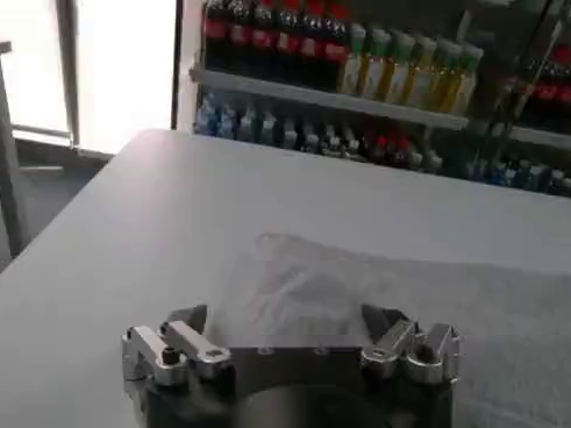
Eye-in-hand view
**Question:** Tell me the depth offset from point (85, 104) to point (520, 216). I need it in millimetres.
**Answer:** Roughly -1384 millimeters

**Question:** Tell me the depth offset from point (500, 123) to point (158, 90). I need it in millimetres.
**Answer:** Roughly 655 millimeters

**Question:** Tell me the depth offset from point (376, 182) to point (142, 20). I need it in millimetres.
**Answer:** Roughly 1203 millimeters

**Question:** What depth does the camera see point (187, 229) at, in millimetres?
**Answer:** Roughly 315 millimeters

